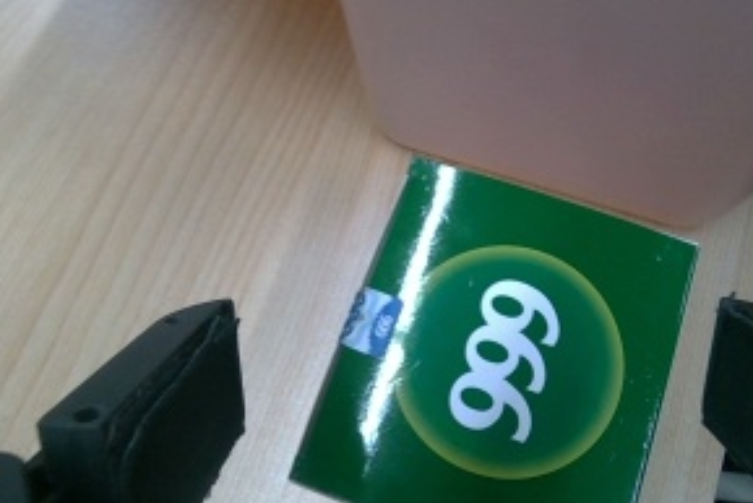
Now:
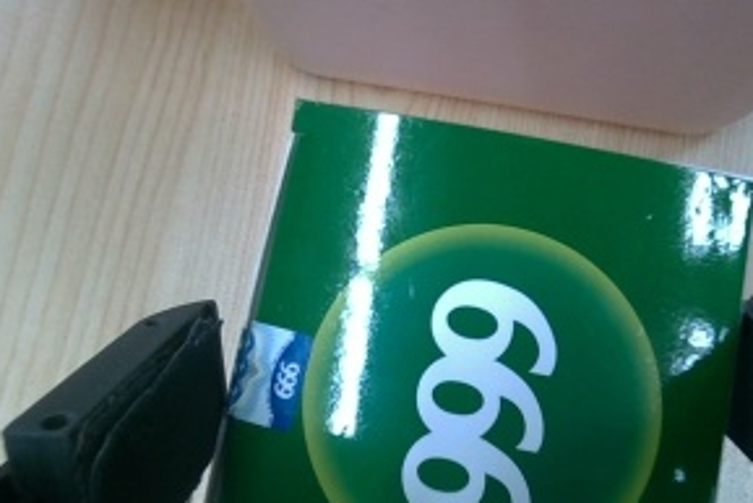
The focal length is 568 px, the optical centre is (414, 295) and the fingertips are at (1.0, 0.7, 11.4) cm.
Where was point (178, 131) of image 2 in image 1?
[291, 171]
